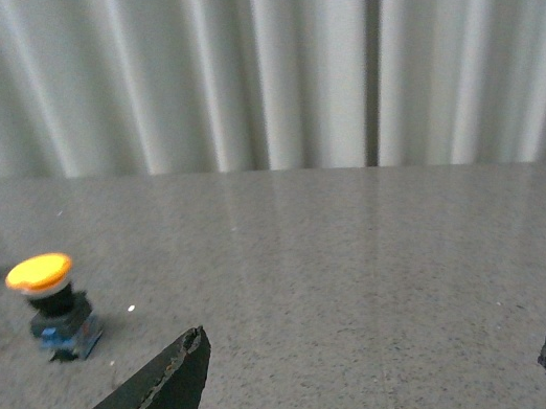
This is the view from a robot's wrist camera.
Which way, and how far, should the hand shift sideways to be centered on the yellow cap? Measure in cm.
21 centimeters left
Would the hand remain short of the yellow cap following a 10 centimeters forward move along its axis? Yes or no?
yes
